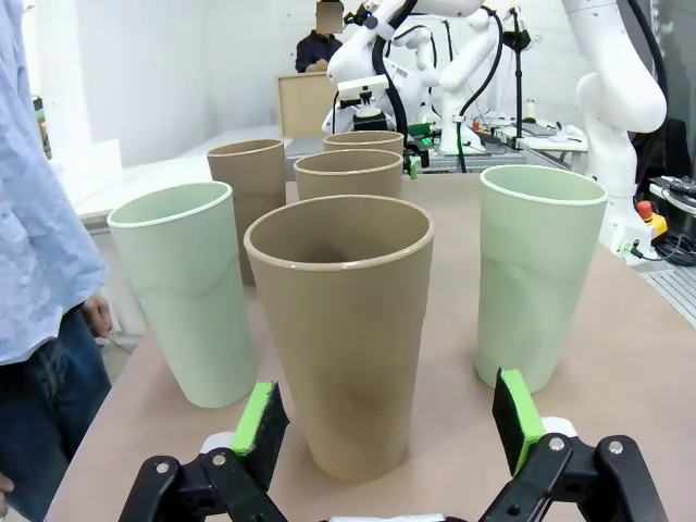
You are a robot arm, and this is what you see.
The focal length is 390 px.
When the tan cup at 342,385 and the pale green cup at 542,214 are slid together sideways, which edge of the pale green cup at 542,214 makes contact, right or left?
Left.

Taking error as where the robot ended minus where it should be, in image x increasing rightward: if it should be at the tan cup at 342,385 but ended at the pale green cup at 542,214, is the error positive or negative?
Positive.

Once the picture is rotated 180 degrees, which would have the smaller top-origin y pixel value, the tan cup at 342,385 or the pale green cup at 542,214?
The tan cup.

